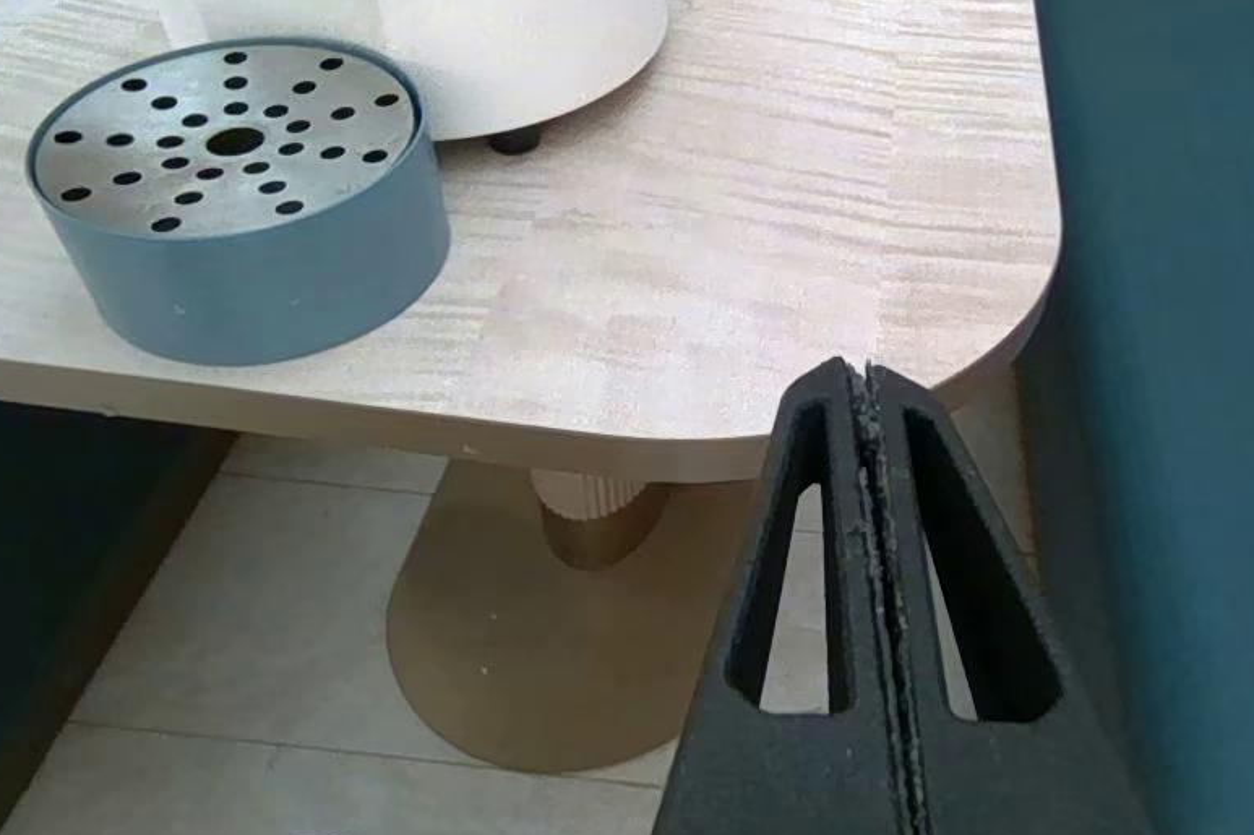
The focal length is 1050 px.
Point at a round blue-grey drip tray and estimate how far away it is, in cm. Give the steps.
Position in the image: (232, 167)
Edge pixels: (69, 251), (432, 148)
Size in pixels = sqrt((432 - 69)^2 + (251 - 148)^2) = 377 px
Actual size: about 11.2 cm
Depth = focal length * actual size / size in pixels = 1050 * 11.2 / 377 = 31.2 cm
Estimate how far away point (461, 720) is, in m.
1.051
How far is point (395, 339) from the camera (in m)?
0.345
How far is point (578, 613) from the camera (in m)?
1.140
